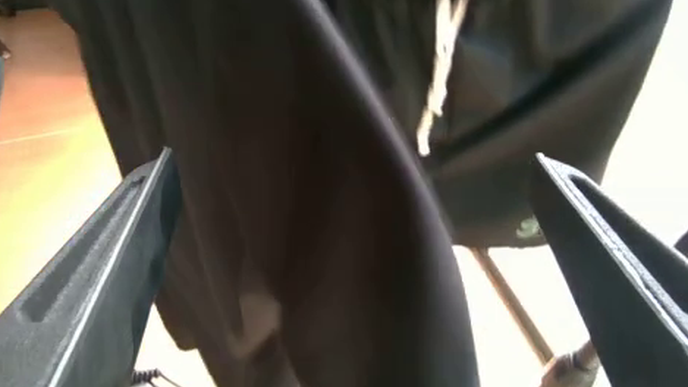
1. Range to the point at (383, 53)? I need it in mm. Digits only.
468
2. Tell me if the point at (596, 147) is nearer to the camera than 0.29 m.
no
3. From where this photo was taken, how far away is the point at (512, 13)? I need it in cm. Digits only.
44.1
